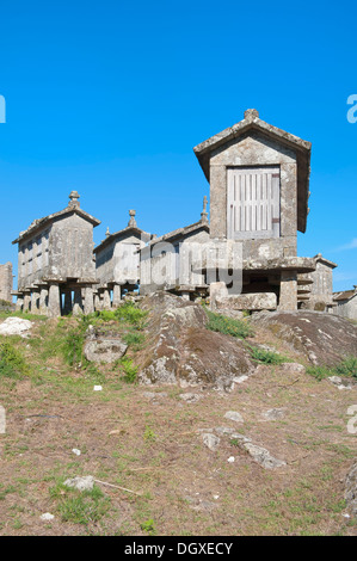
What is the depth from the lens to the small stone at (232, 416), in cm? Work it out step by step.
Edges: (224, 414), (244, 421)
Actual size across the view ≈ 23.8 cm
Size in pixels = √((244 − 224)² + (421 − 414)²) = 21 px
Focal length ≈ 520 px
Distance = focal length × actual size / size in pixels = 520 × 23.8 / 21 = 589.3 cm
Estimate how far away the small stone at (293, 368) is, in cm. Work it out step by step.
Edges: (281, 366), (305, 368)
Actual size across the view ≈ 35.7 cm
Size in pixels = √((305 − 281)² + (368 − 366)²) = 24 px
Distance = focal length × actual size / size in pixels = 520 × 35.7 / 24 = 773.5 cm
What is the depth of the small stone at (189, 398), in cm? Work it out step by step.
Edges: (179, 397), (199, 397)
Actual size across the view ≈ 25.8 cm
Size in pixels = 199 − 179 = 20 px
Distance = focal length × actual size / size in pixels = 520 × 25.8 / 20 = 670.8 cm
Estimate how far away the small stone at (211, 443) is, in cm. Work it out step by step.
Edges: (210, 432), (210, 450)
Actual size across the view ≈ 18.2 cm
Size in pixels = 450 − 432 = 18 px
Distance = focal length × actual size / size in pixels = 520 × 18.2 / 18 = 525.8 cm
